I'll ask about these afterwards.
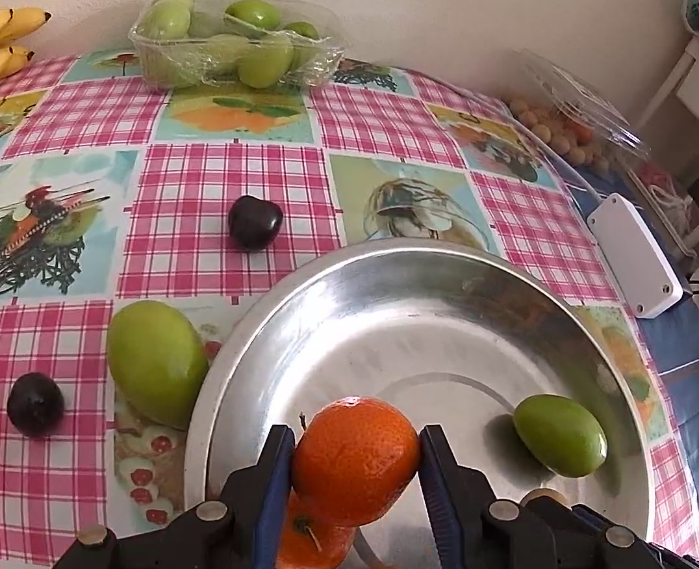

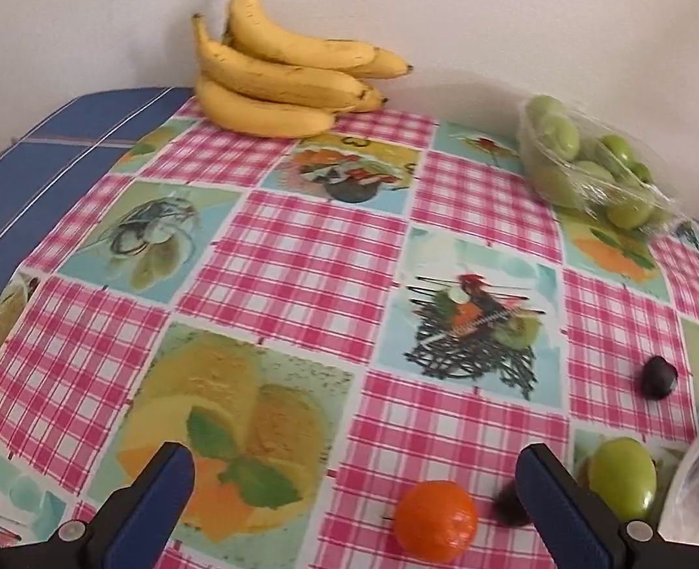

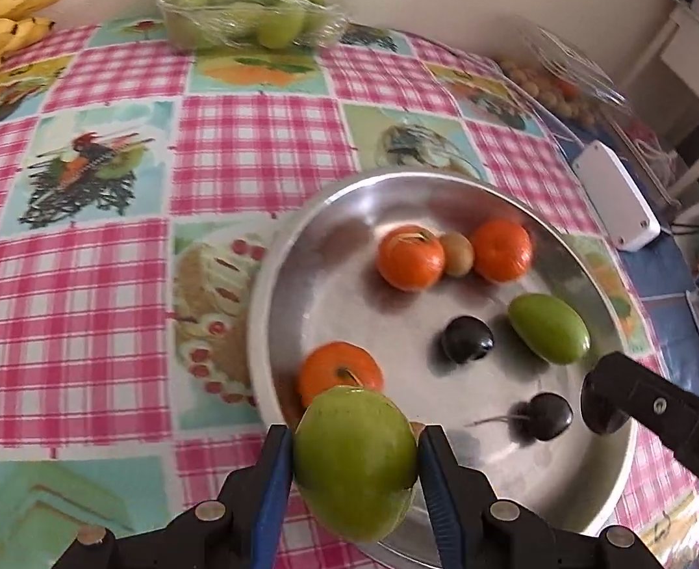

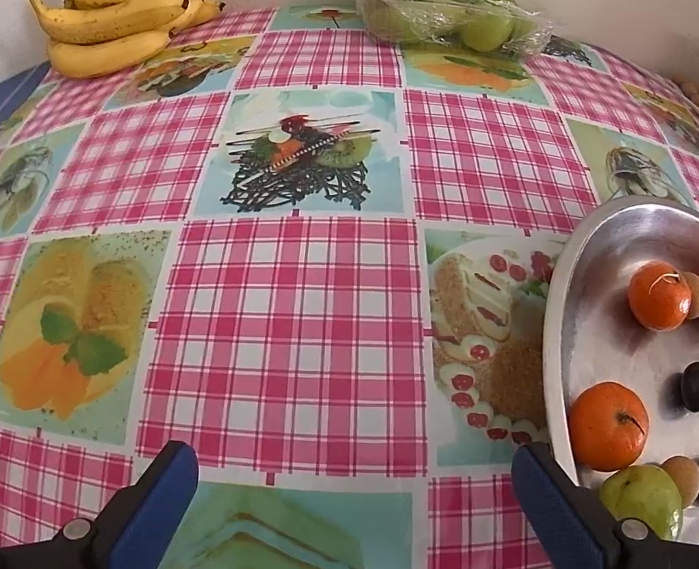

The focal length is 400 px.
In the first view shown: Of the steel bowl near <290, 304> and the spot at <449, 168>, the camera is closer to the steel bowl near <290, 304>.
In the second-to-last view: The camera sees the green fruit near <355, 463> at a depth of 9.8 cm.
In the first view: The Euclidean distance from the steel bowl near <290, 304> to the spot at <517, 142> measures 36.0 cm.
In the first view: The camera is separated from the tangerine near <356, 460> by 9.6 cm.
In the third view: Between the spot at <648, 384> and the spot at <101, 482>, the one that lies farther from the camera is the spot at <101, 482>.
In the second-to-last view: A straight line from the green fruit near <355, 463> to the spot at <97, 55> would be 41.7 cm long.
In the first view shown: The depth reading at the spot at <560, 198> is 34.9 cm.
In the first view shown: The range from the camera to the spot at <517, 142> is 39.9 cm.
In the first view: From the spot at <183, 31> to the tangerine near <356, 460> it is 33.4 cm.
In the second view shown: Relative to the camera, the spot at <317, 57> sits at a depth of 33.3 cm.
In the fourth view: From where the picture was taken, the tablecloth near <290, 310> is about 17.6 cm away.
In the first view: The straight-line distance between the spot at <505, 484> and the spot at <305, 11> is 44.1 cm.
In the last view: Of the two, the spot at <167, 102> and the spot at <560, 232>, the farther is the spot at <167, 102>.
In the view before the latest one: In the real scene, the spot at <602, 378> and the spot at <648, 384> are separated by 2.6 cm, point to point.
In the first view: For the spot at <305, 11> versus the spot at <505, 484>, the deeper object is the spot at <305, 11>.
